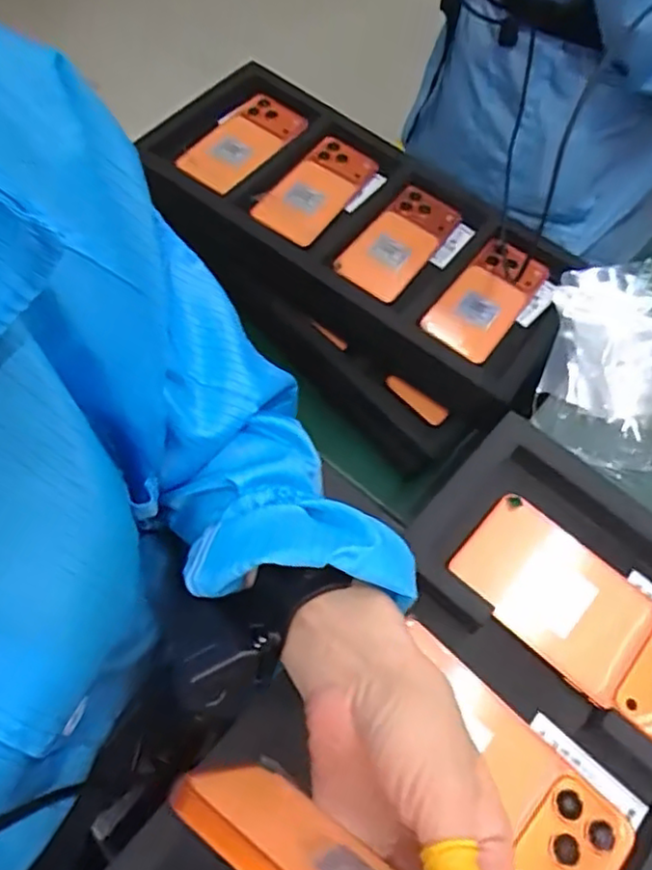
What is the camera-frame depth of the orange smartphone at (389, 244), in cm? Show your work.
Edge pixels: (435, 197), (359, 288)
Actual size parallel to the image plane ≈ 12.8 cm
Apparent size = √((435 − 359)² + (288 − 197)²) = 119 px
Focal length ≈ 660 px
Distance = focal length × actual size ÷ apparent size = 660 × 12.8 ÷ 119 = 71.0 cm
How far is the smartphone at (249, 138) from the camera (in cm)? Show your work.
Edge pixels: (194, 179), (285, 105)
Actual size parallel to the image plane ≈ 13.7 cm
Apparent size = √((285 − 194)² + (179 − 105)²) = 117 px
Distance = focal length × actual size ÷ apparent size = 660 × 13.7 ÷ 117 = 77.3 cm
